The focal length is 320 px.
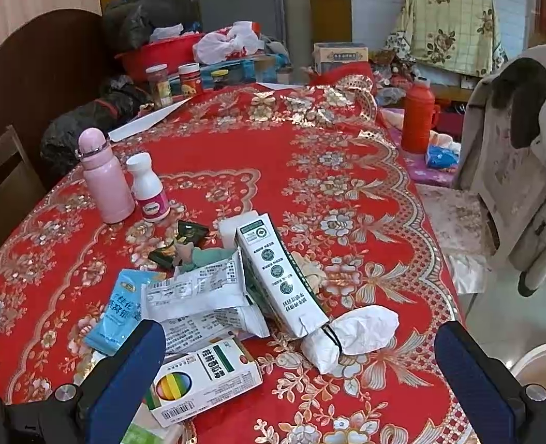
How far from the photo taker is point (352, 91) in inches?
30.47

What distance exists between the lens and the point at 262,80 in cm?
107.8

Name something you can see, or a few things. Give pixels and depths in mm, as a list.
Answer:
- crumpled white bag [356, 334]: 281 mm
- rainbow box [202, 381]: 242 mm

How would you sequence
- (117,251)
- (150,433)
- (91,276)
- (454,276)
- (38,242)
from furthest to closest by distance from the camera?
(454,276) > (38,242) > (117,251) > (91,276) > (150,433)

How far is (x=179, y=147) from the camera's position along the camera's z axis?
29.53 inches

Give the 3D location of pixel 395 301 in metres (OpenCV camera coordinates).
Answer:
(0.137, 0.089, 0.332)

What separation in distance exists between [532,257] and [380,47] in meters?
2.382

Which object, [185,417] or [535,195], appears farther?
[535,195]

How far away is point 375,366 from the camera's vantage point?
0.895 ft

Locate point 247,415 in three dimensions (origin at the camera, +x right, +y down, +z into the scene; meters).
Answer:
(-0.025, 0.173, 0.249)

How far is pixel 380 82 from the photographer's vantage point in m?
2.257

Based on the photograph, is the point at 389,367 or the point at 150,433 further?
the point at 389,367

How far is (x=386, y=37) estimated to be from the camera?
2.298 metres

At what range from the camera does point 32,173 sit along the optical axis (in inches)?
36.14

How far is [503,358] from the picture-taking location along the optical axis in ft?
2.948

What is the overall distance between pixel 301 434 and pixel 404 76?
2.679 metres

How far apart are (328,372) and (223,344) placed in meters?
0.101

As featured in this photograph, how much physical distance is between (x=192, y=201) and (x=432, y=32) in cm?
264.2
